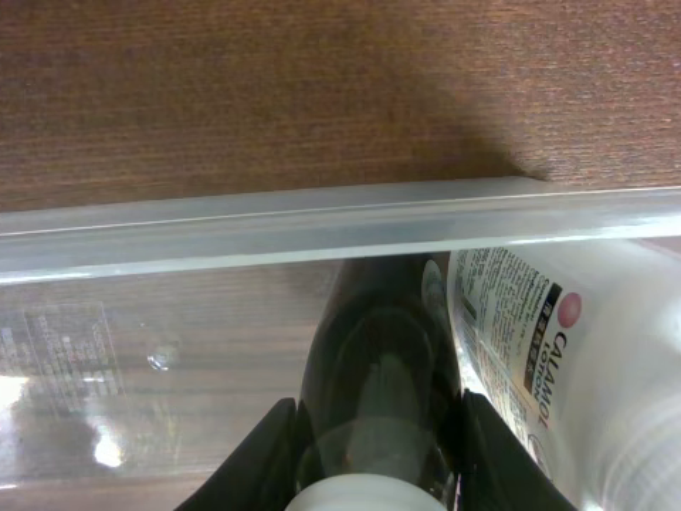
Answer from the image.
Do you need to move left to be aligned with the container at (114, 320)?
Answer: Yes.
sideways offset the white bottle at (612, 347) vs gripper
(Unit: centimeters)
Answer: Right by 4.1 centimeters.
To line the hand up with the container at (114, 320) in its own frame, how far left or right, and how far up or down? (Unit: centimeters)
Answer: Left by 9.3 centimeters, down by 2.3 centimeters.
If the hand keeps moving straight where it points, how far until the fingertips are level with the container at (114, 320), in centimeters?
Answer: 7.4 centimeters.
